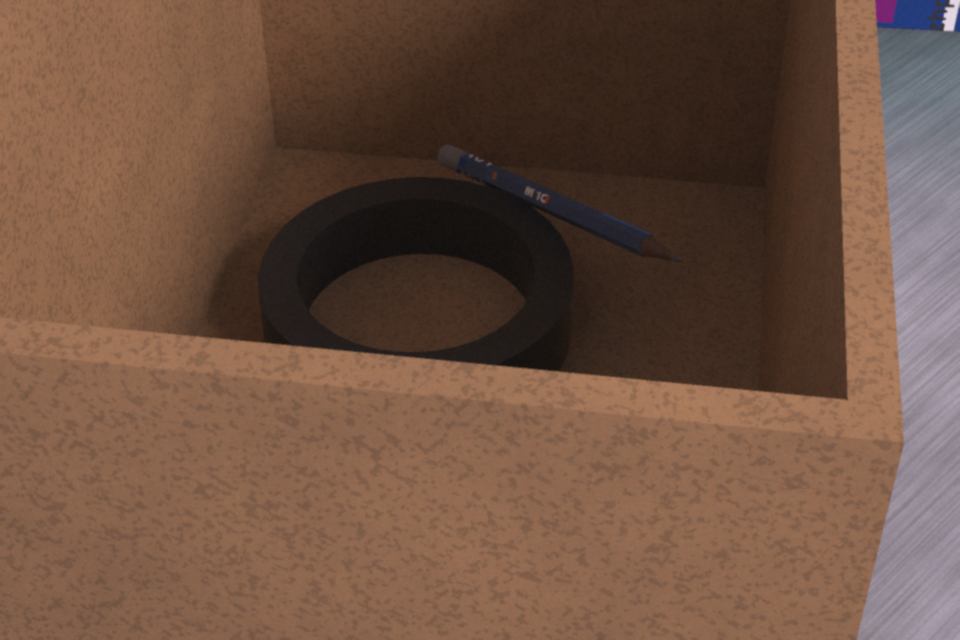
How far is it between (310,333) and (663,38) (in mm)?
163

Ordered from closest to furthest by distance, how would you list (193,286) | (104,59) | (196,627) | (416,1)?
(196,627)
(104,59)
(193,286)
(416,1)

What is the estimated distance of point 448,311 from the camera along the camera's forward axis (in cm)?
53.6

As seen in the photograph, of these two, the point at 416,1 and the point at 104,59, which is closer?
the point at 104,59

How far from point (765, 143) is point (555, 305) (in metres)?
0.121

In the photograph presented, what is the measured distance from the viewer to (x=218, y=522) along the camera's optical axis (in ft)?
0.975

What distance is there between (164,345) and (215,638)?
0.244 feet

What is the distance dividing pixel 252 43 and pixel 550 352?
0.159m

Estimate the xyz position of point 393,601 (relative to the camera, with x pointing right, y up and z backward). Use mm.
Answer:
(-16, -53, -305)

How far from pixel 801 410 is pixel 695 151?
325mm

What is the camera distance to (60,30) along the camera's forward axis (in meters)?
0.390

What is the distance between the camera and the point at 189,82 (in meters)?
0.494

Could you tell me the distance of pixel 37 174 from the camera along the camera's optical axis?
38.4 cm

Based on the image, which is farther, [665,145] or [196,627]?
[665,145]

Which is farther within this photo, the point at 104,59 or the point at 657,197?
the point at 657,197

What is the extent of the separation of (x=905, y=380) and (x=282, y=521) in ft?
0.916

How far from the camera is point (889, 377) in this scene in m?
0.270

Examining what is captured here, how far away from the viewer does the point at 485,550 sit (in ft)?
0.955

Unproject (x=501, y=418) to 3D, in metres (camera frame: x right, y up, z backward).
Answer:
(0.004, -0.016, -0.268)

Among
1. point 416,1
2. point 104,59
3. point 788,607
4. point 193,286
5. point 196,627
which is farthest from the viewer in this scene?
point 416,1

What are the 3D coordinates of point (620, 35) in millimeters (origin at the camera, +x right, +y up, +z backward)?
(48, 98, -552)

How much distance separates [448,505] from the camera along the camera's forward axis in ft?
0.934

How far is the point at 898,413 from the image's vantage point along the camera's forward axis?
26.3cm
